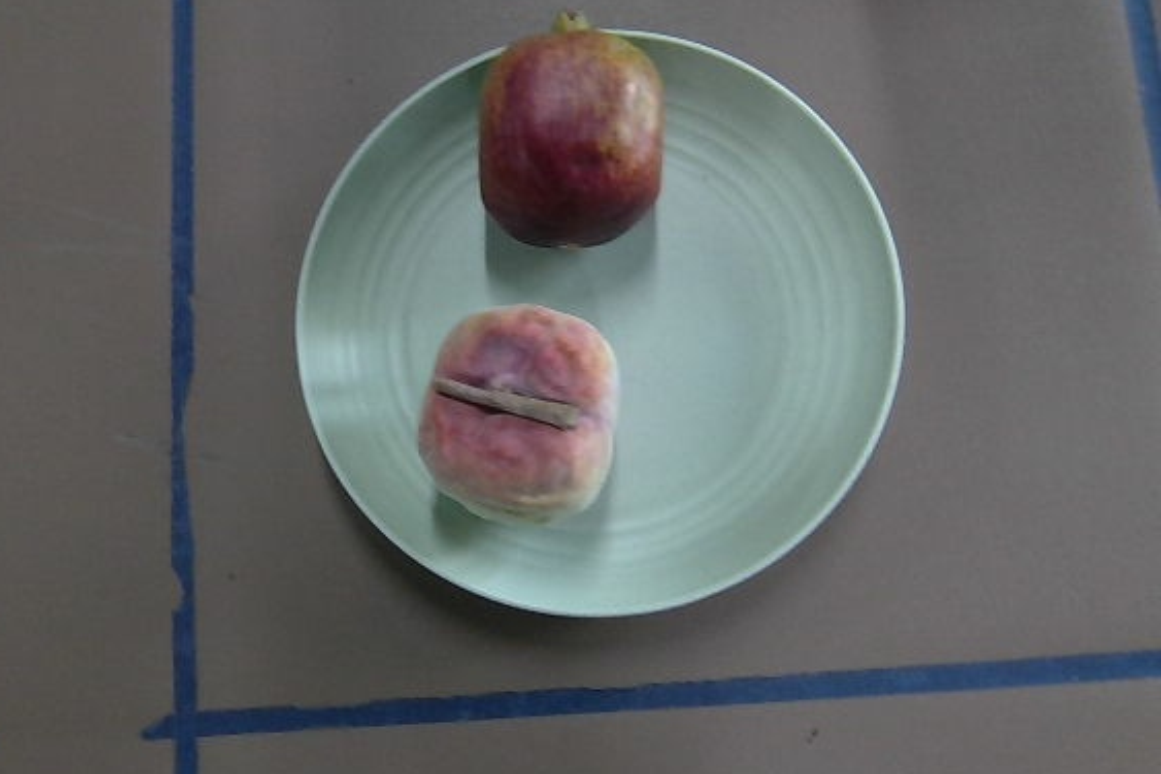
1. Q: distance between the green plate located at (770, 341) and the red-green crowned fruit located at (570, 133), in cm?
11.7
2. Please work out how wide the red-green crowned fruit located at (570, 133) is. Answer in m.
0.066
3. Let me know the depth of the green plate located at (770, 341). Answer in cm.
37.4
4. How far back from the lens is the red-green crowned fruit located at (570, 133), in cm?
32.5
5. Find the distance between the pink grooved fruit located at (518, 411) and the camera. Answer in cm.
31.5
